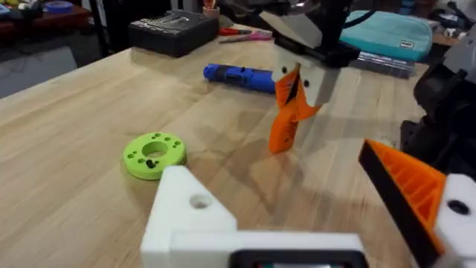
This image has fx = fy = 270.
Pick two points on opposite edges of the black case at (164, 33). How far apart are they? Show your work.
True size ≈ 26.6 cm
Edge pixels: (129, 33), (218, 33)
Apparent size = 218 − 129 = 89 px
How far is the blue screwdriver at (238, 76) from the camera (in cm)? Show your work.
True size ≈ 4.1 cm
Edge pixels: (237, 85), (241, 67)
Apparent size = √((241 − 237)² + (85 − 67)²) = 18 px
Distance = focal length × true size ÷ apparent size = 270 × 4.1 ÷ 18 = 61.5 cm
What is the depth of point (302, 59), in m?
0.349
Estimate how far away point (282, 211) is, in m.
0.351
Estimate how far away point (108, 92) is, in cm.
56.3
